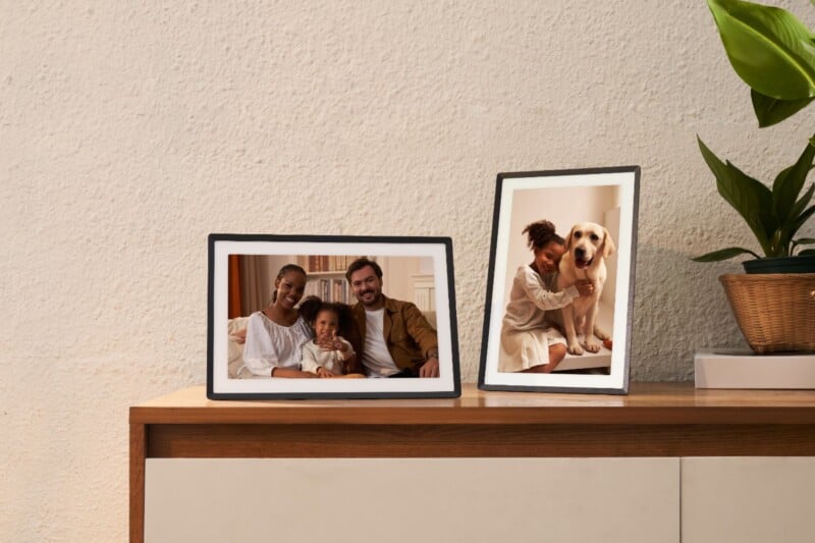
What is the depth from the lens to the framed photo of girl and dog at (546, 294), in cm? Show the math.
Edges: (564, 170), (553, 392)
Physical span across the line of sight ≈ 30.9 cm
Span in the image = sqrt((564 - 553)^2 + (392 - 170)^2) = 222 px
Focal length ≈ 780 px
Distance from the camera = focal length * physical span / span in the image = 780 * 30.9 / 222 = 108.6 cm
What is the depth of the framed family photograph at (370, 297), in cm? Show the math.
Edges: (206, 316), (457, 316)
Physical span across the line of sight ≈ 33.1 cm
Span in the image = 457 - 206 = 251 px
Distance from the camera = focal length * physical span / span in the image = 780 * 33.1 / 251 = 102.9 cm
